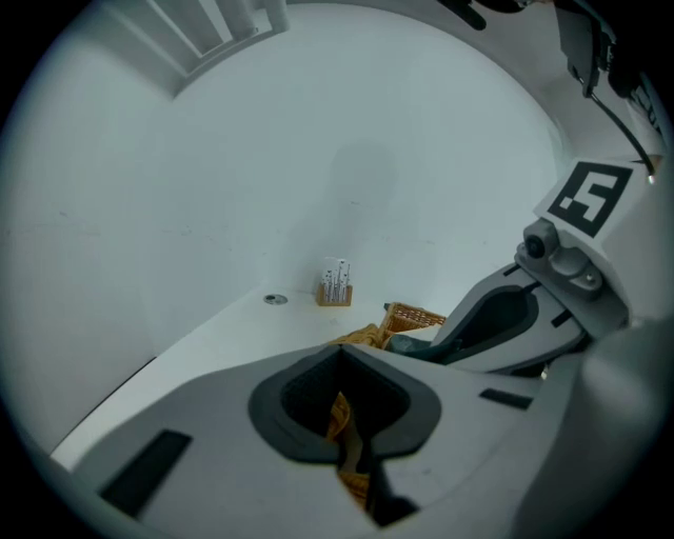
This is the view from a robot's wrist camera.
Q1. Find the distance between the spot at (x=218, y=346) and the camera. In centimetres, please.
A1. Estimated at 20.3 cm.

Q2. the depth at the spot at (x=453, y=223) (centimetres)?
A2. That's 47.6 cm.

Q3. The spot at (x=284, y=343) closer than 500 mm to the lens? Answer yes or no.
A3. Yes.

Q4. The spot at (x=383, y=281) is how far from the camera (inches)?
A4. Estimated at 20.0 in.

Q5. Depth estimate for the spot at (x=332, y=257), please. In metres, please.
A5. Depth: 0.473 m.

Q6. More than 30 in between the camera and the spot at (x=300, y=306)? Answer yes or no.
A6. No.

